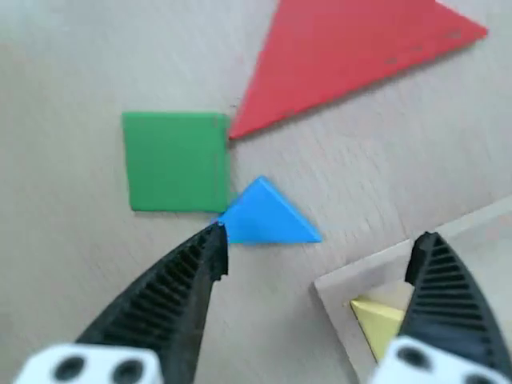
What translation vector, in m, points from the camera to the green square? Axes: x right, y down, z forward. -0.027, -0.012, 0.134
